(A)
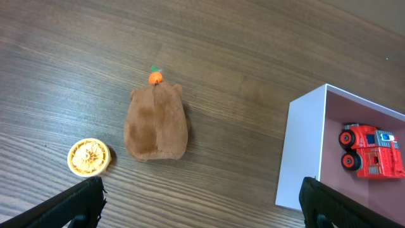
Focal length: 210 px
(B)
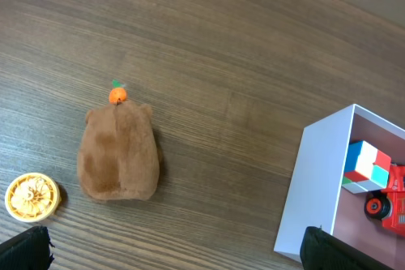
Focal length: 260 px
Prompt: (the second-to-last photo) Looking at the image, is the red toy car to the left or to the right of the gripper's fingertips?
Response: right

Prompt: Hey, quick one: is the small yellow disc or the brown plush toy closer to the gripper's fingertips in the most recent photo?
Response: the brown plush toy

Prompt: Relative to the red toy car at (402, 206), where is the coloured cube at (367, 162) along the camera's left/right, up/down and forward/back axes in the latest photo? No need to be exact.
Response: 2 inches to the left, then 2 inches up, then 0 inches forward

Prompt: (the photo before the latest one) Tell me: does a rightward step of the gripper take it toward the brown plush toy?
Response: no

